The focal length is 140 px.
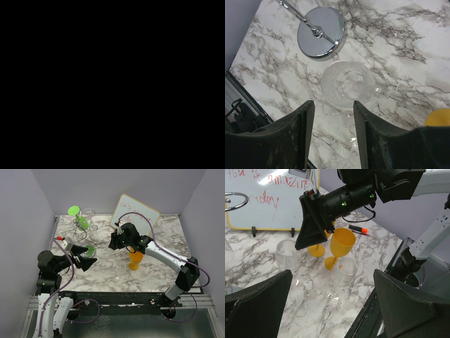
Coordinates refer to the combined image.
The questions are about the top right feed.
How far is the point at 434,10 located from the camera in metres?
0.287

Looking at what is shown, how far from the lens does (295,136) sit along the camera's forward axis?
8.4 centimetres

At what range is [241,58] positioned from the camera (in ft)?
1.681

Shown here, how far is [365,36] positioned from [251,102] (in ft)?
1.437

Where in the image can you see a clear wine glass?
(346, 83)

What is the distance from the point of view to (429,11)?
29.0cm

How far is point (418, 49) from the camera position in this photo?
29.5 cm

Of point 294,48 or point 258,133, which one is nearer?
point 258,133

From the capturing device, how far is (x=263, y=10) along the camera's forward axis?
1.564 ft

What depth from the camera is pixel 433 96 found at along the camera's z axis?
0.282 meters

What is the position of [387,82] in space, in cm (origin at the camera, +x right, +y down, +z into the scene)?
(11.3, -0.7, 31.7)

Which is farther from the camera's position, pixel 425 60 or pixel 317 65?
pixel 317 65

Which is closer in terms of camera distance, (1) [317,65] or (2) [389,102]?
(2) [389,102]

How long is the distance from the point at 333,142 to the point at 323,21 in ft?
1.039

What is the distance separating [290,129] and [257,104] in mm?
470

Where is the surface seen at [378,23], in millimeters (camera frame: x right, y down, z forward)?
(96, -150, 329)

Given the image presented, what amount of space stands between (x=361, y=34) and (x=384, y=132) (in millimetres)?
319

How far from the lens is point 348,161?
34.5 centimetres
